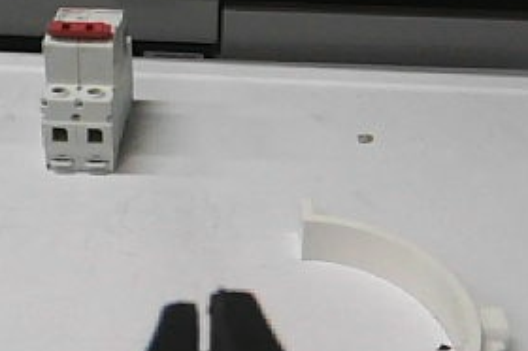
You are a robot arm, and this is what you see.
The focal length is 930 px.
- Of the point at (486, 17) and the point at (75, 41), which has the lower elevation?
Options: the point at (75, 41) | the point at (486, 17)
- the point at (486, 17)
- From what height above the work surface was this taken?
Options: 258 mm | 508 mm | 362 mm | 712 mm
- 258 mm
